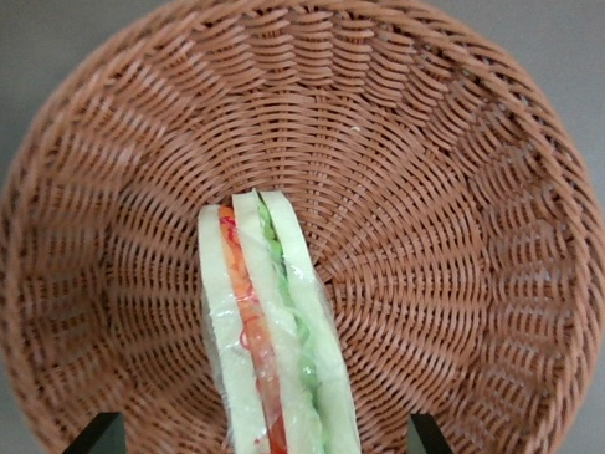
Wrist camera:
How far in front of the end effector tip, along its axis, is the sandwich at (277, 373)? Reply in plain English. Answer: To be level with the sandwich at (277, 373), the gripper must still advance 28 millimetres.
How far in front of the end effector tip, along its axis, is the basket at (463, 212)? Reply in plain English. Answer: To be level with the basket at (463, 212), the gripper must still advance 108 millimetres.
Which way is the basket at (463, 212) from the fingertips, left or right, and how far? Reply in plain English. Answer: The side-to-side move that centers the gripper on the basket at (463, 212) is 98 millimetres to the right.
I'd like to know the vertical offset, gripper frame, from my fingers' line to the basket at (463, 212). Reply in plain English. Answer: To line the gripper up with the basket at (463, 212) in its own frame, it must move 65 millimetres up.
In the gripper's own coordinates, how far up or down is the sandwich at (277, 373) from its approach axis? Reply in plain English. Answer: Relative to where the jaws point in the wrist view, the sandwich at (277, 373) is 6 millimetres up.
